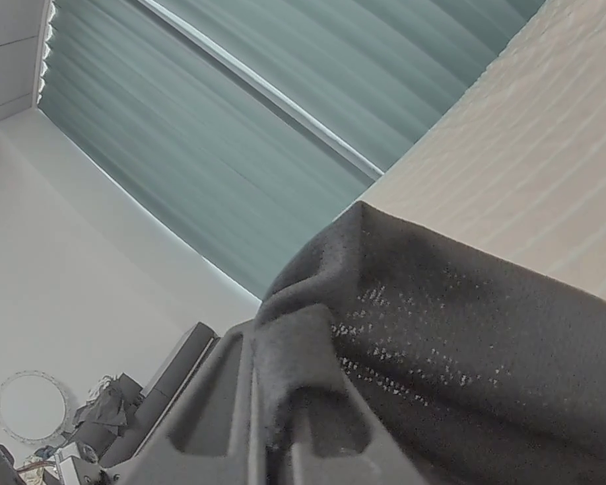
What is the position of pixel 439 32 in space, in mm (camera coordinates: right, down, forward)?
(651, -899, 1300)

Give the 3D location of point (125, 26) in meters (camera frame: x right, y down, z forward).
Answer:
(-1.123, -1.318, 1.679)

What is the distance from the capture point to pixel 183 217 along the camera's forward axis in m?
2.586

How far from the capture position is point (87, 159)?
2.526 m

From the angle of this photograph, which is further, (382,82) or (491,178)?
(382,82)

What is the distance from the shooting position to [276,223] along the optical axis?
2.317 m

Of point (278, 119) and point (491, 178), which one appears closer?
point (491, 178)

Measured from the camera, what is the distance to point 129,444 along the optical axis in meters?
1.791

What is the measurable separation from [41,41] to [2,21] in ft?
1.500

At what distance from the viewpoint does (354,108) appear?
165.8 cm

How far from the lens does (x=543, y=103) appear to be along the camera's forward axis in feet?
2.147

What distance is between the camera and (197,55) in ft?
5.528

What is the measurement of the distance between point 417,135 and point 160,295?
2.099 m

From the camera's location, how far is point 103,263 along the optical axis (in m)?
2.538

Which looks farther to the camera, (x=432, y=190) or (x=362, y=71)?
(x=362, y=71)

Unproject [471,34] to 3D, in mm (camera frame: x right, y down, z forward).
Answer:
(792, -870, 1269)

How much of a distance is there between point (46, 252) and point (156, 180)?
109.6 cm

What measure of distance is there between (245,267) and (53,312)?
4.959ft

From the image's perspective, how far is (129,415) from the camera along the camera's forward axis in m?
1.888

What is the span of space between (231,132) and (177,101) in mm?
419

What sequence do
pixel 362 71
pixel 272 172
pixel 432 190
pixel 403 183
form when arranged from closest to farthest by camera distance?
pixel 432 190 < pixel 403 183 < pixel 362 71 < pixel 272 172

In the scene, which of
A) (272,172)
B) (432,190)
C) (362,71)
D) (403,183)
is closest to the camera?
(432,190)

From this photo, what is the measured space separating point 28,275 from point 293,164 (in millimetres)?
2177
